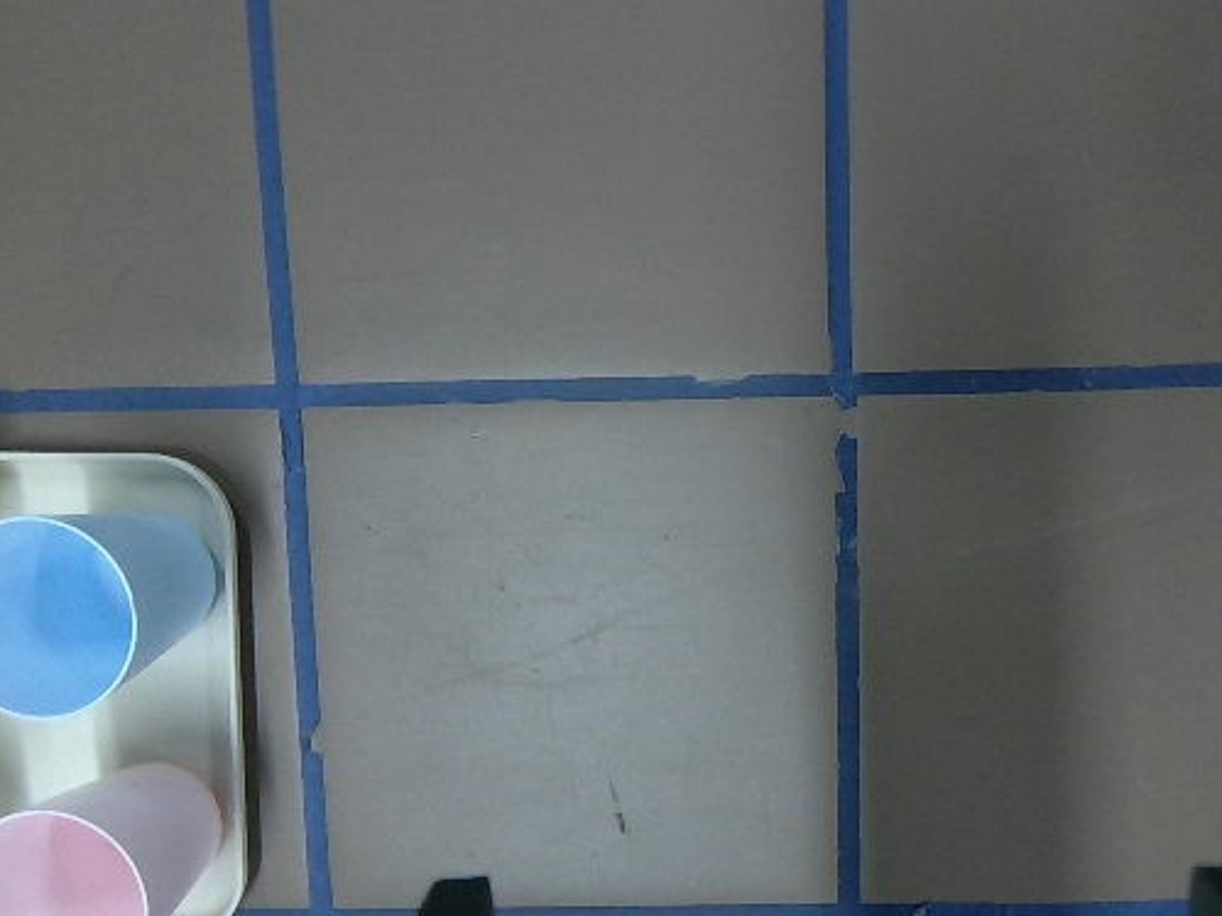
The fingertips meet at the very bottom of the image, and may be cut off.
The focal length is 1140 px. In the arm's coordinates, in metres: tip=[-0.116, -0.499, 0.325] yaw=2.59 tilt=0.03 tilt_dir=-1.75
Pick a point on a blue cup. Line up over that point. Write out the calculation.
Blue cup: at (72, 601)
Where the gripper would land: (790, 556)
Gap right in the image ≈ -0.304 m
Gap up in the image ≈ -0.010 m
Image right, in the arm's axes = (cos(yaw), sin(yaw)) = (cos(2.59), sin(2.59)) = (-0.852, 0.524)
Image up, in the arm's axes = (-sin(yaw), cos(yaw)) = (-0.524, -0.852)
Move = gap right * image right + gap up * image up = -0.304 * (-0.852, 0.524) + (-0.010) * (-0.524, -0.852) = (0.264, -0.151) m
Goal = tip + move = (-0.116, -0.499) + (0.264, -0.151) = (0.148, -0.650) m
Distance to move = sqrt(0.264^2 + (-0.151)^2) = 0.304 m
Lined up to begin with (within 0.02 m)? 0.304 >= 0.02, so no
